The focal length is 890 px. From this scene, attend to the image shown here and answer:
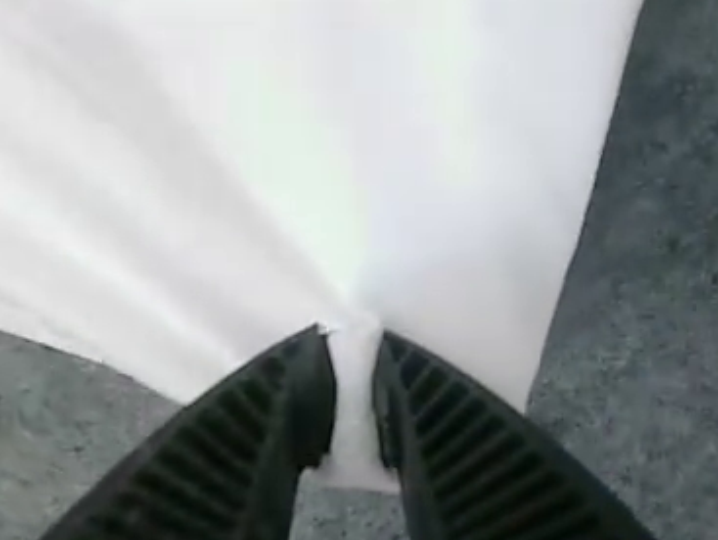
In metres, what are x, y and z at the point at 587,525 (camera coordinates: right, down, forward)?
(0.024, 0.027, 0.093)

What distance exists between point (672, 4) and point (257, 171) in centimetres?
7.4

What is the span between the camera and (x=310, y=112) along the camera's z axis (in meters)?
0.146

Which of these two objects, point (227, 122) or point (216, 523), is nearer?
point (216, 523)

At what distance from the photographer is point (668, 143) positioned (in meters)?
0.152

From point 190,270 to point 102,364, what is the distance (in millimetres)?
32

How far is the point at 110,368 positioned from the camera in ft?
0.566

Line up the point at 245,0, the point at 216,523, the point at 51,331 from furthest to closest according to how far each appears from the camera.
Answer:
the point at 51,331
the point at 245,0
the point at 216,523

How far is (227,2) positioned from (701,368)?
11.0cm

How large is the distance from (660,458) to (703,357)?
0.078 feet

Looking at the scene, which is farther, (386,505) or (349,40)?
(386,505)

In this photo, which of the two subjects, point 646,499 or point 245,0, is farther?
point 646,499

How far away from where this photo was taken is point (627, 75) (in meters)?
0.148

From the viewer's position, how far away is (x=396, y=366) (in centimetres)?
11.9

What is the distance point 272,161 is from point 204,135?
0.47 inches

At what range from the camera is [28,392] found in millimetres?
176

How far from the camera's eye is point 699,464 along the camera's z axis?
0.177 metres

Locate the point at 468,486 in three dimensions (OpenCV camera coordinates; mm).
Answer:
(12, 24, 99)

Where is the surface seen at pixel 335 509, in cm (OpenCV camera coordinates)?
(-0.5, 4.9, 18.4)

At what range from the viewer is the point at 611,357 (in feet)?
0.554

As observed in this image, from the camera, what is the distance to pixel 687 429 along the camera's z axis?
0.175m

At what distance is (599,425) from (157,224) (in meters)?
0.093

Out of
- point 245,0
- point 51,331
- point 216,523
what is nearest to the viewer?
point 216,523
